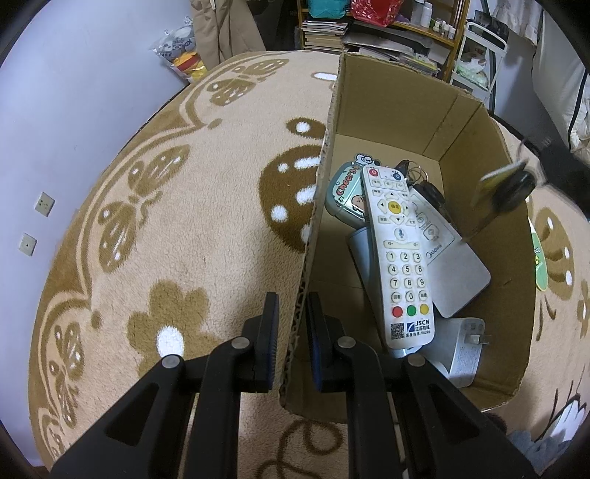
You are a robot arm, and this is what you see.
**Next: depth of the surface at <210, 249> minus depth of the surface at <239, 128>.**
-60 mm

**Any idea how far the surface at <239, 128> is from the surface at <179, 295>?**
215 mm

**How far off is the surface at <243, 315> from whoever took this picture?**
182 mm

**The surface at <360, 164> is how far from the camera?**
189 mm

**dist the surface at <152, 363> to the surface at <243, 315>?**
112 mm

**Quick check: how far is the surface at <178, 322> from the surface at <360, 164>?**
220 mm

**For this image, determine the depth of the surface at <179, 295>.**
192 mm

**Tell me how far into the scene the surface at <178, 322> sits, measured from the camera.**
183 mm

